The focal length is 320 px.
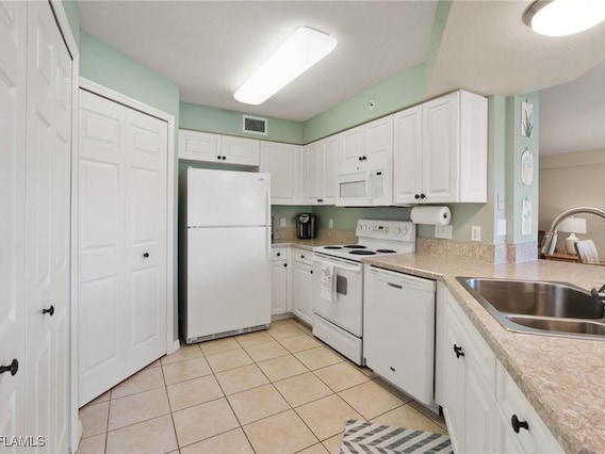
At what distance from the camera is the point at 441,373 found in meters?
1.86

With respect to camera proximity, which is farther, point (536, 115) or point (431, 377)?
point (536, 115)

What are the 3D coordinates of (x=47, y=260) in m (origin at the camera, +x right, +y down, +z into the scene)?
(-0.98, 0.13, 1.26)

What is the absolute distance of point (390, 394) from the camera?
86.3 inches

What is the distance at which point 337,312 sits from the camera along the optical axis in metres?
2.81

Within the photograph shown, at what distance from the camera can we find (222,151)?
361cm

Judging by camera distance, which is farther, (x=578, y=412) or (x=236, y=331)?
(x=236, y=331)

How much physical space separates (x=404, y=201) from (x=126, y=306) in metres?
2.34

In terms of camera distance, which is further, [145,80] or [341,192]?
[341,192]

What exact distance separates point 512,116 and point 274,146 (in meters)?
2.49

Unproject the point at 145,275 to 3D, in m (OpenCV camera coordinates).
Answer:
(-1.25, 0.39, 2.57)

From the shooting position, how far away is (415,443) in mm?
1723

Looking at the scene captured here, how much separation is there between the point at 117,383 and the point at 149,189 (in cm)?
145

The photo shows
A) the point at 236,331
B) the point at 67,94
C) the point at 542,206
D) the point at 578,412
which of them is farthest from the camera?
the point at 542,206

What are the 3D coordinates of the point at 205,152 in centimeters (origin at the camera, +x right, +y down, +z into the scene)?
(-106, -81, 353)

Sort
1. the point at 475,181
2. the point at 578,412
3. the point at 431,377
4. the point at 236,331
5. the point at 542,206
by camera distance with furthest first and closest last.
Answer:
the point at 542,206 → the point at 236,331 → the point at 475,181 → the point at 431,377 → the point at 578,412

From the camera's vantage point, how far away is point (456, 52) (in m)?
1.76

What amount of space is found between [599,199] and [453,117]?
541 centimetres

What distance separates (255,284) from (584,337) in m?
2.75

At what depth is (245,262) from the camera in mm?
3237

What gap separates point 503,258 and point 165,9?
9.13ft

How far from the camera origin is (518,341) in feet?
2.90

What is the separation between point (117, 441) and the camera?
177cm
